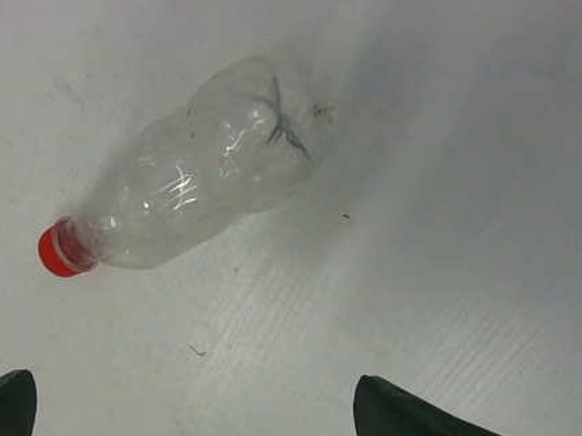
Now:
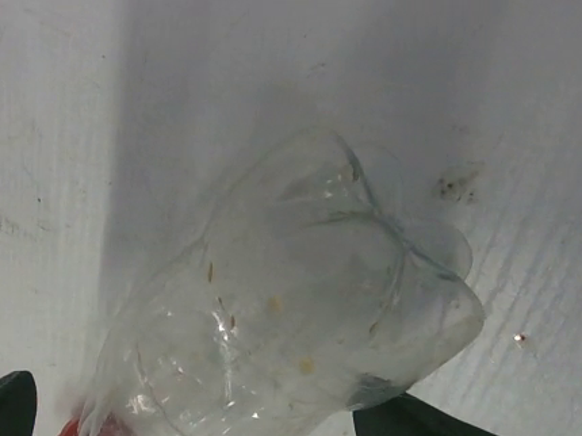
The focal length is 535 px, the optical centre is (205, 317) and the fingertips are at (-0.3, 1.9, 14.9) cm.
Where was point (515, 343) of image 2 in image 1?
[341, 218]
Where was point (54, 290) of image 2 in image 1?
[80, 138]
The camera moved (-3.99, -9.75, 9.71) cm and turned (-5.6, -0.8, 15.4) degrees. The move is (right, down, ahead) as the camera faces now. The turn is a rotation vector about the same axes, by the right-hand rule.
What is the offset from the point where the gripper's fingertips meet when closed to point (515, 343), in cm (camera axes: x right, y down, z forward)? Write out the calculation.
Same point in image 1: (341, 218)
Lens distortion: small
Without the rotation = (341, 218) rotated by (5.6, 0.8, -15.4) degrees = (313, 128)
Shift in y = 128 - 343 = -215 px
Pixels from centre = 128 - 317 = -189 px
Depth = (focal length · move down - pixels from centre · move ahead) / shift = (535 · (-9.75) - (-189) · 9.71) / (-215) = (-5216.25 - (-1835.19)) / (-215) = -3381.06 / (-215) = 15.7 cm
Right of the camera = (x - centre x) · depth / focal length = (515 - 205) · 15.7 / 535 = 9.1 cm
Down from the camera = (y - centre y) · depth / focal length = (343 - 317) · 15.7 / 535 = 0.8 cm
Offset = (right, down, depth) - fingertips = (9.1, 0.8, 15.7) - (-0.3, 1.9, 14.9) = (9.4, -1.1, 0.8) cm
Is that point where the fingertips would close? no
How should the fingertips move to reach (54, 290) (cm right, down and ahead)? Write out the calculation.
Same point in image 1: (80, 138)
Lens distortion: small
Without the rotation = (80, 138) rotated by (5.6, 0.8, -15.4) degrees = (32, 120)
Shift in y = 120 - 290 = -170 px
Pixels from centre = 120 - 317 = -197 px
Depth = (focal length · move down - pixels from centre · move ahead) / shift = (535 · (-9.75) - (-197) · 9.71) / (-170) = (-5216.25 - (-1912.87)) / (-170) = -3303.38 / (-170) = 19.4 cm
Right of the camera = (x - centre x) · depth / focal length = (54 - 205) · 19.4 / 535 = -5.5 cm
Down from the camera = (y - centre y) · depth / focal length = (290 - 317) · 19.4 / 535 = -1.0 cm
Offset = (right, down, depth) - fingertips = (-5.5, -1.0, 19.4) - (-0.3, 1.9, 14.9) = (-5.2, -2.9, 4.5) cm
Is that point where the fingertips would close? no
